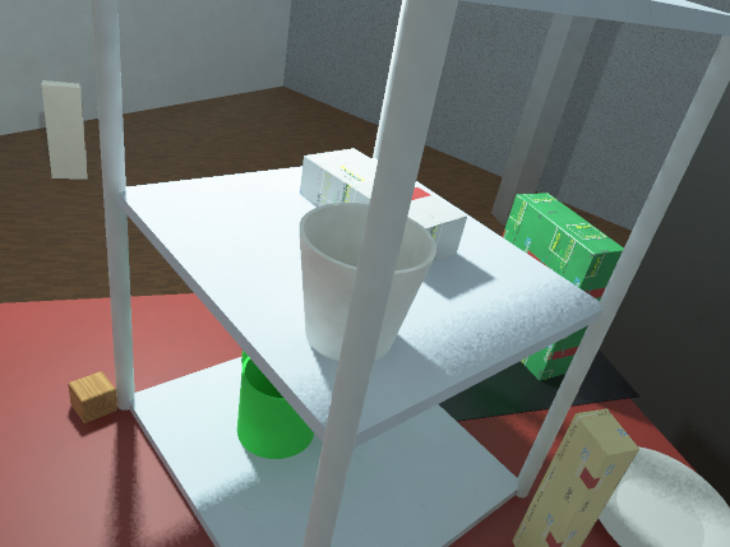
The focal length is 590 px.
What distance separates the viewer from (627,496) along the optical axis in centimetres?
67.2

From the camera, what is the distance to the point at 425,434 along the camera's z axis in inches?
27.37

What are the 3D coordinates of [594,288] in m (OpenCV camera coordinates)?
(0.303, 0.021, 0.757)

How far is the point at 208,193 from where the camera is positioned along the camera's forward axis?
568 mm

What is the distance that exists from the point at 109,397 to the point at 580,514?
1.609 ft

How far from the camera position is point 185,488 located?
1.942ft

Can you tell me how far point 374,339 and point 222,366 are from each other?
0.486m

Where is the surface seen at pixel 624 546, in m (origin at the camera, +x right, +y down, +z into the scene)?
(0.275, 0.290, 0.601)

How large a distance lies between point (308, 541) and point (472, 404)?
0.424 metres

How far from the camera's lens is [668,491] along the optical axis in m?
0.687

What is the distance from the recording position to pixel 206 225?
1.705ft

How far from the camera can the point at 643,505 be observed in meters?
0.664

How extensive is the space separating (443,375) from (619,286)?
0.201 meters

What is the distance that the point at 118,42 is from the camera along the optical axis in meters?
0.478

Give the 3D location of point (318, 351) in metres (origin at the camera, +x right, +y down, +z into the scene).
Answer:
(-0.030, 0.053, 0.405)

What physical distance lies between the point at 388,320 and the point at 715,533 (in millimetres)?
536

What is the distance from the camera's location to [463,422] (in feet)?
2.427

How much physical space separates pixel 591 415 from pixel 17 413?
1.892 ft
